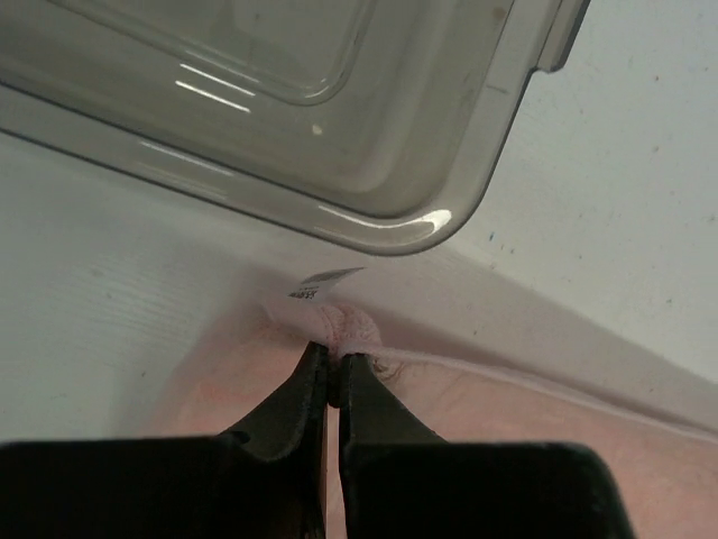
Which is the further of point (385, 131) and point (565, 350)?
point (565, 350)

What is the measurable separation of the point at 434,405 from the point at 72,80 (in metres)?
0.273

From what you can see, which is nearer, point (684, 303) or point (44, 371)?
point (44, 371)

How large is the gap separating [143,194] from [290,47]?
0.363ft

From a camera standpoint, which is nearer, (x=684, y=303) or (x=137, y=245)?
(x=137, y=245)

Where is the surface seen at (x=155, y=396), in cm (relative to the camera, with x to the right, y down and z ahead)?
(-12.1, 7.1, 24.9)

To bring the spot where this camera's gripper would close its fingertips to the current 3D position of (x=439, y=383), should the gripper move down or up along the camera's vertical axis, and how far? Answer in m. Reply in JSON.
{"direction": "down", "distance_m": 0.047}

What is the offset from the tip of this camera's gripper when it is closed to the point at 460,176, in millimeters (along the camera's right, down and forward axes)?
(46, -63, 29)

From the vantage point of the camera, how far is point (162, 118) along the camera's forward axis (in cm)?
22.5

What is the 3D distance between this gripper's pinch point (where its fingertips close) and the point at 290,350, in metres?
0.119

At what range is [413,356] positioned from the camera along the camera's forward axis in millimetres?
276

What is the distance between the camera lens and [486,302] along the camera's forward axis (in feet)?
0.941

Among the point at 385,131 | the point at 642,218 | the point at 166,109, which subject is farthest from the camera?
the point at 642,218

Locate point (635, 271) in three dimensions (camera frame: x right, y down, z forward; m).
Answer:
(0.193, -0.001, 0.310)

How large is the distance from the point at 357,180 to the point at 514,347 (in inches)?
6.12

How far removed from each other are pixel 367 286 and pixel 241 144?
0.108 metres

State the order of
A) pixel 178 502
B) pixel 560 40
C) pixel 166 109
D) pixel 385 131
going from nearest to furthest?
1. pixel 178 502
2. pixel 560 40
3. pixel 166 109
4. pixel 385 131

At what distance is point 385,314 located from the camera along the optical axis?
27.2 centimetres

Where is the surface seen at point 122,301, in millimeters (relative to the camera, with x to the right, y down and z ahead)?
(-133, 15, 236)

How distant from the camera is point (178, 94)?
0.737 feet

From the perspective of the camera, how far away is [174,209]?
235 millimetres

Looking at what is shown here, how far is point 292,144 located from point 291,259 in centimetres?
6.5

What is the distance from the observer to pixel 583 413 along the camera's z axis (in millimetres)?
320

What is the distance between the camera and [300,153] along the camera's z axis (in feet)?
0.796

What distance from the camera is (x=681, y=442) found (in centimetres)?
35.0

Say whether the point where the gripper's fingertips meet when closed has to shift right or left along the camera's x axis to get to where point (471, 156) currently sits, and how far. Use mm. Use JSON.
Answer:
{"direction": "right", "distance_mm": 51}

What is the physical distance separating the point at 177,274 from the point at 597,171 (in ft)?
0.891
